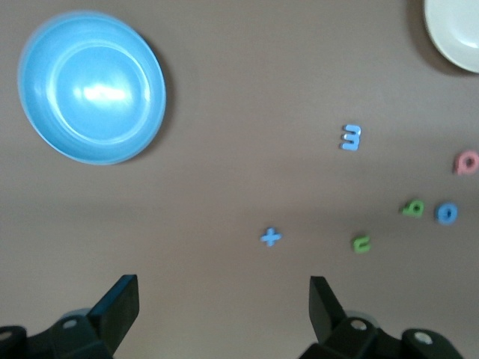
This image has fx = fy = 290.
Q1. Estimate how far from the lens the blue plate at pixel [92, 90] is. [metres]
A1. 0.412 m

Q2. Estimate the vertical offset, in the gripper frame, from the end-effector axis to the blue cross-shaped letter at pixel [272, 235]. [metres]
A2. 0.048 m down

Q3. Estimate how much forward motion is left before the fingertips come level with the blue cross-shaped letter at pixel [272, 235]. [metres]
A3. 0.294 m

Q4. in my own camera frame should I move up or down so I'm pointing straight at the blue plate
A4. up

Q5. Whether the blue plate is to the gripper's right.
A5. nope

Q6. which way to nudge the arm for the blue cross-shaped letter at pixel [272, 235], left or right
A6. right

